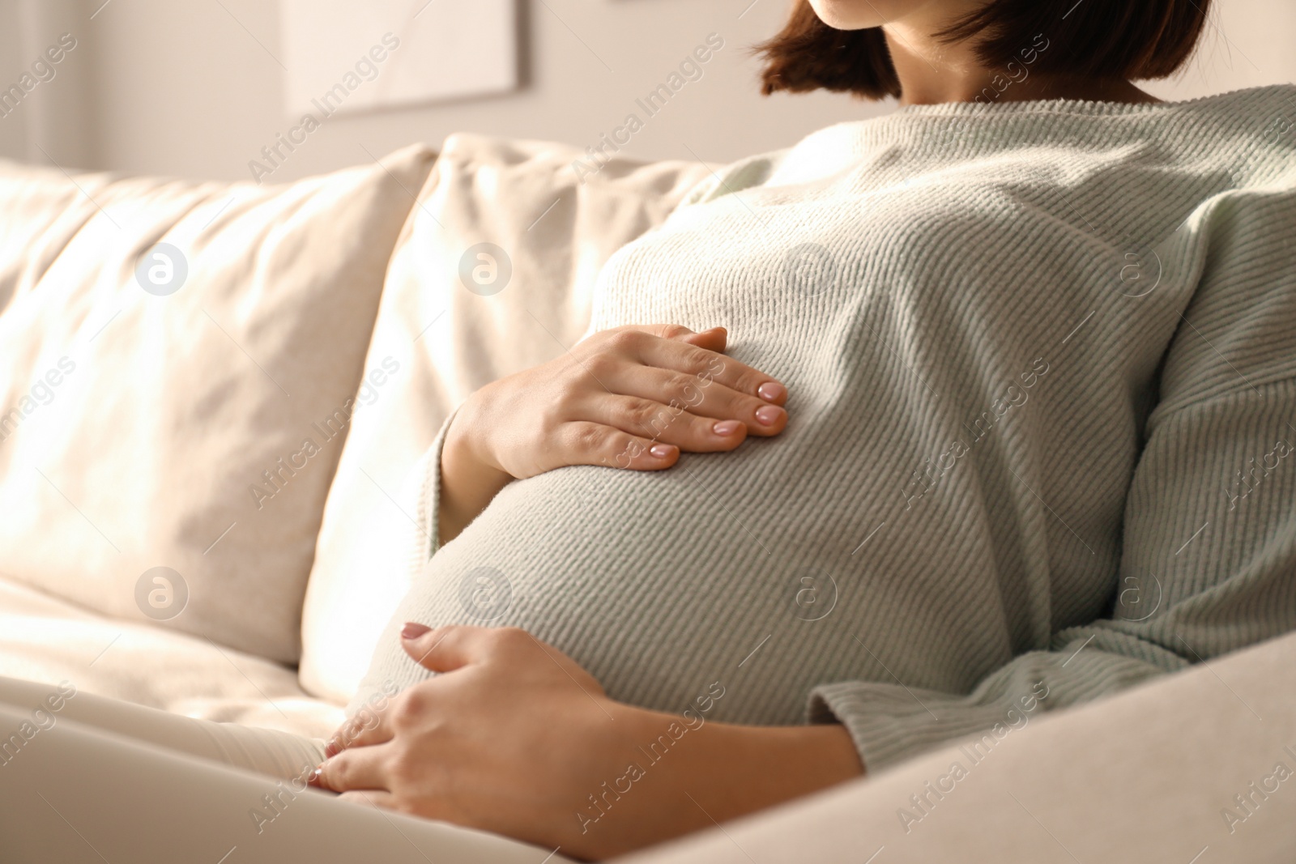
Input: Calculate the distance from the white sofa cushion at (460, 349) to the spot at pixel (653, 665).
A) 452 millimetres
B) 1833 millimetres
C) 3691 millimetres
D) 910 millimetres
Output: A
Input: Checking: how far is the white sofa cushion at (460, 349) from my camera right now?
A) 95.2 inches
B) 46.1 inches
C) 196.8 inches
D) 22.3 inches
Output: B
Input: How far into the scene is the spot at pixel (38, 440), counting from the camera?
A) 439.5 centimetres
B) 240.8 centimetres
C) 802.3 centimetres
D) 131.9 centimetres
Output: D
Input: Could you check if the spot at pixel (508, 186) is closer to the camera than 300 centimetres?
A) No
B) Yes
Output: B
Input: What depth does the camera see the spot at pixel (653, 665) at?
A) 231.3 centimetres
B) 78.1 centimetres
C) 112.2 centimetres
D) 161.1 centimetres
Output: B
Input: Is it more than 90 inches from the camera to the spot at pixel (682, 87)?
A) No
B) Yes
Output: A
